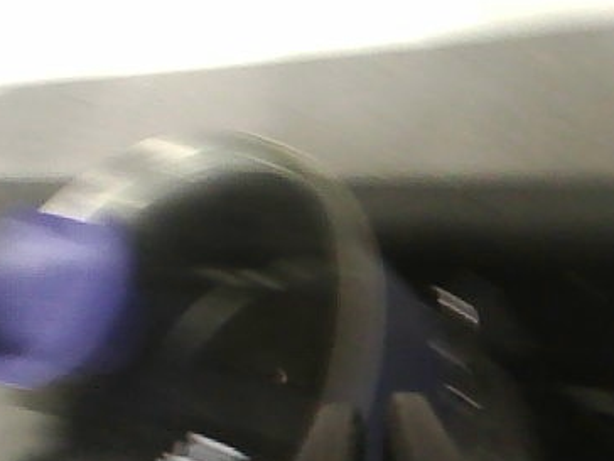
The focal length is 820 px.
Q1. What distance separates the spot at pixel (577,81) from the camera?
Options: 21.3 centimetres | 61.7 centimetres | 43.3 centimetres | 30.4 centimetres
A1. 43.3 centimetres

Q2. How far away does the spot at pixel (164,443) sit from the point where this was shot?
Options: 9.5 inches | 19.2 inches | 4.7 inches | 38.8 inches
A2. 9.5 inches

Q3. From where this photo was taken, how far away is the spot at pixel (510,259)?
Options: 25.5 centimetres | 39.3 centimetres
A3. 39.3 centimetres

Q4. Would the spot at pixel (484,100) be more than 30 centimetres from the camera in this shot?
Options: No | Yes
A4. Yes

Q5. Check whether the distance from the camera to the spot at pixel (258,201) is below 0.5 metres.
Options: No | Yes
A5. Yes

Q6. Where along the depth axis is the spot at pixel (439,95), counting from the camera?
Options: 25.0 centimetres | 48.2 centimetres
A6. 48.2 centimetres

